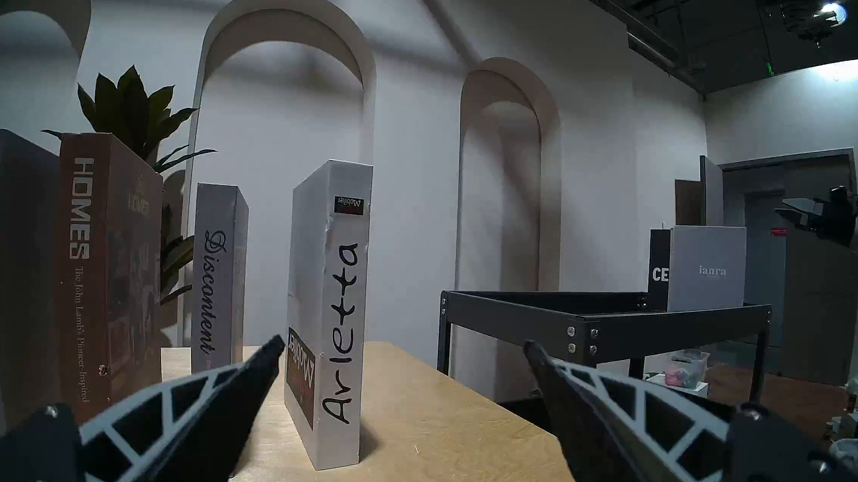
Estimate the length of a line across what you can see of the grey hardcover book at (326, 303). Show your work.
Real span ≈ 26.9 cm
Opposite edges: (319, 469), (333, 160)
Span in the image = sqrt((333 - 319)^2 + (469 - 160)^2) = 309 px
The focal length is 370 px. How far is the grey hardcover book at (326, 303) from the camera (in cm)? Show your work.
Depth = focal length * real span / span in the image = 370 * 26.9 / 309 = 32.2 cm
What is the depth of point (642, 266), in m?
3.02
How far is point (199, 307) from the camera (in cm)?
27.5
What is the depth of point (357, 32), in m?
1.76
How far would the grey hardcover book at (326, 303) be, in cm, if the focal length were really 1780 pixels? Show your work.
Depth = focal length * real span / span in the image = 1780 * 26.9 / 309 = 155.0 cm
